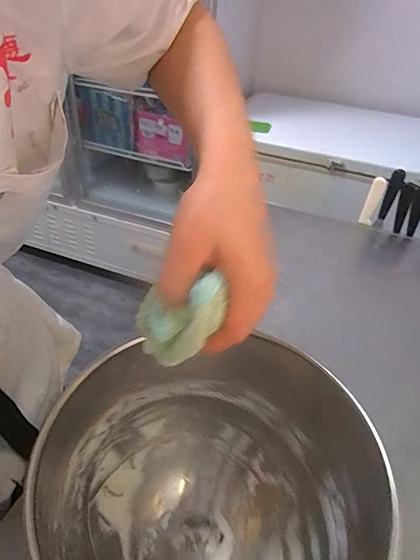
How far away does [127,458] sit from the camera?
379 millimetres

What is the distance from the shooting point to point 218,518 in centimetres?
39.1

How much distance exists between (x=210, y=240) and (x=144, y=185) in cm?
142.8

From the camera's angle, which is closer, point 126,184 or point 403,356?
point 403,356

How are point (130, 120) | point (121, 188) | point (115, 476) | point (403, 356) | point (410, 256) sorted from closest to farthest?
point (115, 476), point (403, 356), point (410, 256), point (130, 120), point (121, 188)

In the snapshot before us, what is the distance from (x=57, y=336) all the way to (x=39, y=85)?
0.338 m

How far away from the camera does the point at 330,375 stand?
12.02 inches

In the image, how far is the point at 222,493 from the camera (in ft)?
1.322

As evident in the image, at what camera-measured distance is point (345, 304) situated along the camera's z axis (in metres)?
0.701

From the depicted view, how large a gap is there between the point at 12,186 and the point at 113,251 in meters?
1.438

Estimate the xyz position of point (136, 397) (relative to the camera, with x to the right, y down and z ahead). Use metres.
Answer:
(-0.069, 0.112, 0.360)

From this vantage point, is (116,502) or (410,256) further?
(410,256)

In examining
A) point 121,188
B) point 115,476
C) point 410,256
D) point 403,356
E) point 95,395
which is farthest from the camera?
point 121,188

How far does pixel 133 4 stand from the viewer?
274 millimetres

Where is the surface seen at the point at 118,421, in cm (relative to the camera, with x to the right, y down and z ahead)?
(-8.5, 13.2, 35.5)

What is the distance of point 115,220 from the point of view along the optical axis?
155.7 cm

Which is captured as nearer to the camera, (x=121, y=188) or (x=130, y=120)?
(x=130, y=120)

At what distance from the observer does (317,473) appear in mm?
345

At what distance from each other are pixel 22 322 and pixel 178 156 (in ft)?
3.541

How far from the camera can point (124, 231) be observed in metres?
1.567

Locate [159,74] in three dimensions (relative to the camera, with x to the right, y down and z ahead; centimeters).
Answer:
(-4.6, -18.5, 34.2)

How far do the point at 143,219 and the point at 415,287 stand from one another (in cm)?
106.0

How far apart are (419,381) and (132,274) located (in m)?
1.285
